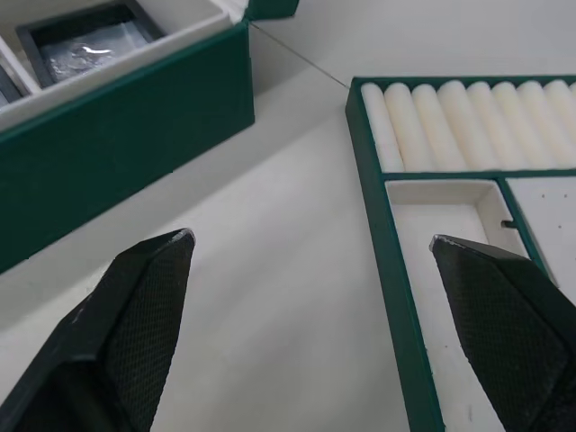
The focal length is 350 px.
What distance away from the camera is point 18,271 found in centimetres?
15.2

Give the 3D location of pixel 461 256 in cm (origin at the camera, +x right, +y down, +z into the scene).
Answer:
(4.3, 1.0, 8.6)

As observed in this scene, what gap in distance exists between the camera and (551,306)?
0.203 ft

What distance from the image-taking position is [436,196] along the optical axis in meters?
0.166

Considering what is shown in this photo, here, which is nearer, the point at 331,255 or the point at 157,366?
the point at 157,366

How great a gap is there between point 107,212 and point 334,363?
12.3cm

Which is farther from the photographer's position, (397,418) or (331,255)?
(331,255)

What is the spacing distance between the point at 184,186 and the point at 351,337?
0.349 ft

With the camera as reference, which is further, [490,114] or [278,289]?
[490,114]

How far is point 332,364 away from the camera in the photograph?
13.4cm

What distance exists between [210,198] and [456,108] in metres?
0.139

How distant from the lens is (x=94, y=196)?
0.155 m

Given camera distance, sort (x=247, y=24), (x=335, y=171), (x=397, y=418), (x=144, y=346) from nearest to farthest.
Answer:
(x=144, y=346) → (x=397, y=418) → (x=247, y=24) → (x=335, y=171)

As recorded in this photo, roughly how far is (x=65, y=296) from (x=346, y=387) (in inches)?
4.81

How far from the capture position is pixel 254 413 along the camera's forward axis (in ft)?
0.403

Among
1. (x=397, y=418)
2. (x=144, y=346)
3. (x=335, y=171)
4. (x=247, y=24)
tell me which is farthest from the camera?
(x=335, y=171)

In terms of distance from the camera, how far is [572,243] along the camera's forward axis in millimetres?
141

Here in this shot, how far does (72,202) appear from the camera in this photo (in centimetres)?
14.8

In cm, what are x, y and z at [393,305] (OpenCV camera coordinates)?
(4.2, 3.6, 13.8)

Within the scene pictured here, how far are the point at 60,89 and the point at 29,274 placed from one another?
83 millimetres

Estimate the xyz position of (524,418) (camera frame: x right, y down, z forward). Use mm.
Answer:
(44, 37, 64)

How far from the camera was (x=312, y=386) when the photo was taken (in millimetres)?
129

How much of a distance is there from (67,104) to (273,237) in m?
0.096
